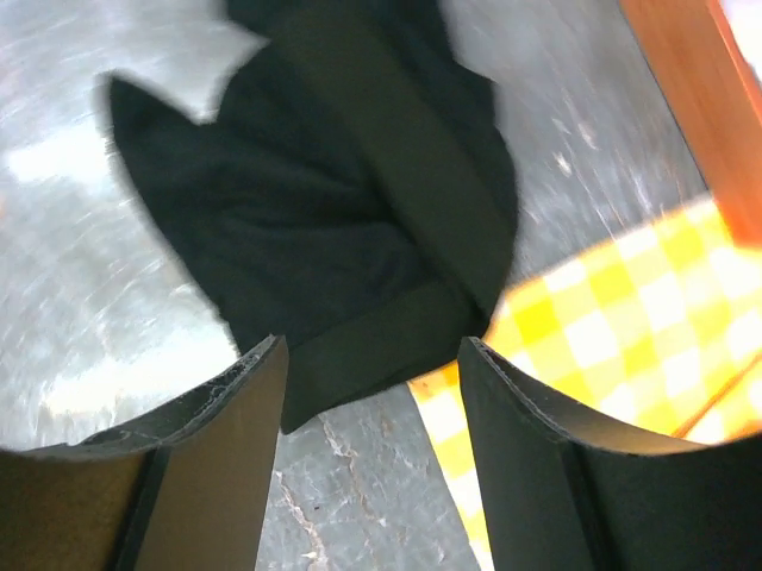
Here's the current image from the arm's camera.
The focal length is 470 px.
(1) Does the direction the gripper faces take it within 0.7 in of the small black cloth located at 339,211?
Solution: No.
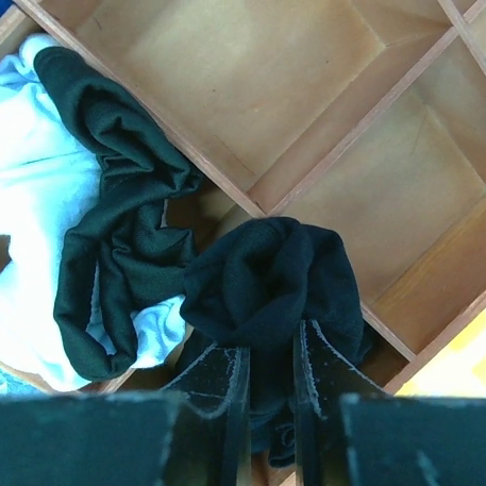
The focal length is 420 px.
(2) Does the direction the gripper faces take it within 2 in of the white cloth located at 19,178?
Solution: No.
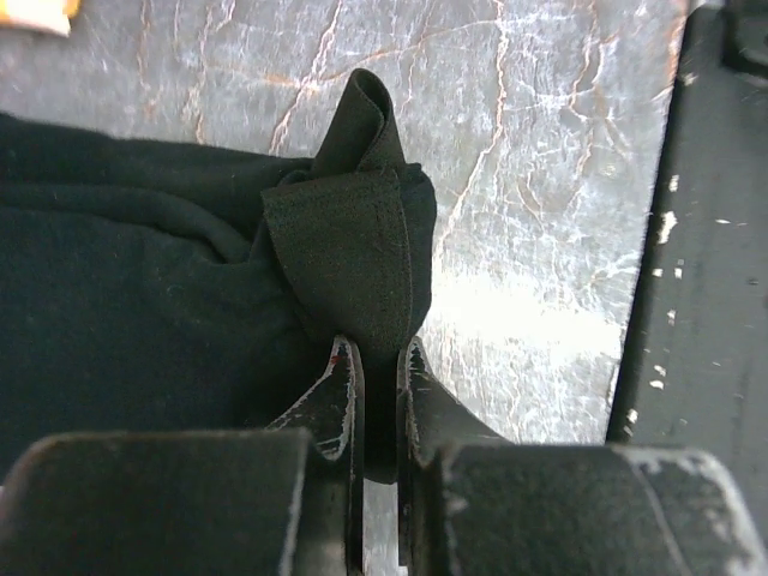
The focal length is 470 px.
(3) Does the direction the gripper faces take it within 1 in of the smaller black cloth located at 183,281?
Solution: No.
